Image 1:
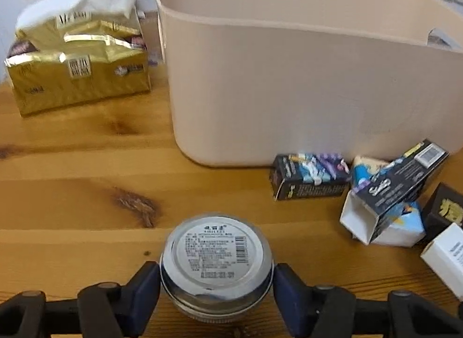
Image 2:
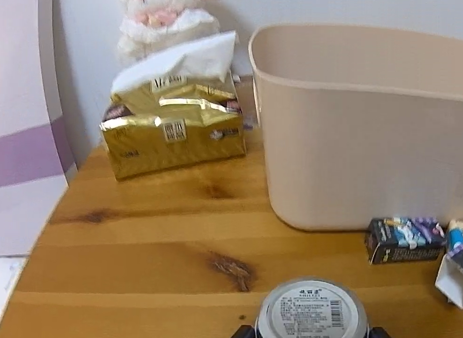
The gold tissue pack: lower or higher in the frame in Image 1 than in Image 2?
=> higher
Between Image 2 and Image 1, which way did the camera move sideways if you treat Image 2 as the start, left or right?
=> right
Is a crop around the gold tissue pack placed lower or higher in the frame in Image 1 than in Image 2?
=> higher
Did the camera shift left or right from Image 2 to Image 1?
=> right
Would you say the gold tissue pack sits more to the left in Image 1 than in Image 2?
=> yes
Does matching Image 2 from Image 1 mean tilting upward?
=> yes
